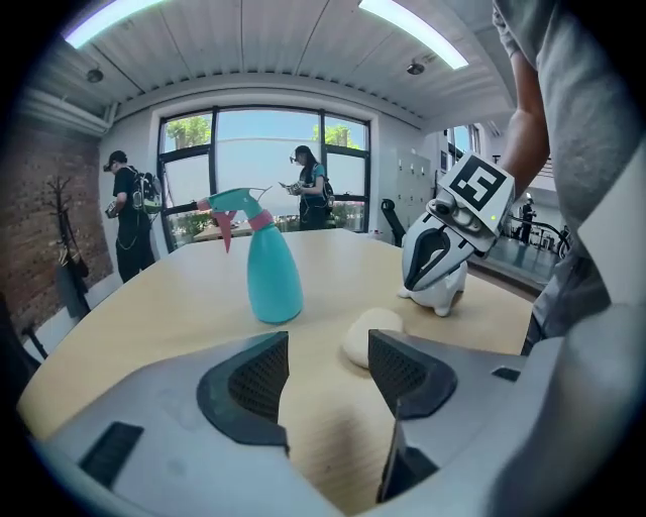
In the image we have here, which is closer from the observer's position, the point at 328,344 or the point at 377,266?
the point at 328,344

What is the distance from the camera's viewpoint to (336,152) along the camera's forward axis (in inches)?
91.60

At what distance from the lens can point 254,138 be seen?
186.1 centimetres

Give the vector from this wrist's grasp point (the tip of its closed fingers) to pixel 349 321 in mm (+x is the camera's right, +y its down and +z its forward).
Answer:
(28, 44, 112)

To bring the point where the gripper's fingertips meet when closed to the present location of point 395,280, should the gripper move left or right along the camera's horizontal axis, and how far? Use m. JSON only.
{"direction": "right", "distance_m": 0.159}

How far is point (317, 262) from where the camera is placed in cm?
45.2

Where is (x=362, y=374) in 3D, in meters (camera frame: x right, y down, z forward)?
(0.041, 0.129, 0.142)

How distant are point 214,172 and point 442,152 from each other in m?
4.83

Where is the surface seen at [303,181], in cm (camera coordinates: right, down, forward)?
(-27.0, -91.4, 169.4)

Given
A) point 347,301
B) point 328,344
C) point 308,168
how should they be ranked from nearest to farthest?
point 328,344, point 347,301, point 308,168

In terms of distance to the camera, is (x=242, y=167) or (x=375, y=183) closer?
(x=242, y=167)

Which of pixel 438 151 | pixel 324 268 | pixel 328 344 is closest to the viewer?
pixel 328 344

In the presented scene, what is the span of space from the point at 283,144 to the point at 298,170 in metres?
0.48

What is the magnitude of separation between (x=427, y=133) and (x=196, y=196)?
4.54 metres

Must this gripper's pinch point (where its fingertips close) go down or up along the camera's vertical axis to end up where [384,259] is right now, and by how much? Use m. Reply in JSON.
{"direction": "up", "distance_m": 0.050}

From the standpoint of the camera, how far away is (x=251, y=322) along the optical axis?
8.49 inches

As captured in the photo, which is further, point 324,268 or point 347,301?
point 324,268

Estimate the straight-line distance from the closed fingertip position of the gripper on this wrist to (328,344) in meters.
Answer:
0.09

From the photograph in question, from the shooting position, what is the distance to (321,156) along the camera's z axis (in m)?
2.24

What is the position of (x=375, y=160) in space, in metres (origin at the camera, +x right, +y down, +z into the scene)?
(0.900, -1.767, 2.406)

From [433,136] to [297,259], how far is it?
4391 mm

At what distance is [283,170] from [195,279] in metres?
2.37

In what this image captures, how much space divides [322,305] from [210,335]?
18.5cm

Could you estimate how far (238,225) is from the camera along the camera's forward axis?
1.59 metres

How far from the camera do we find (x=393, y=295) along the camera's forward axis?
28.8cm

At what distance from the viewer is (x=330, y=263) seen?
1.447 feet

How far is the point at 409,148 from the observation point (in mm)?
2449
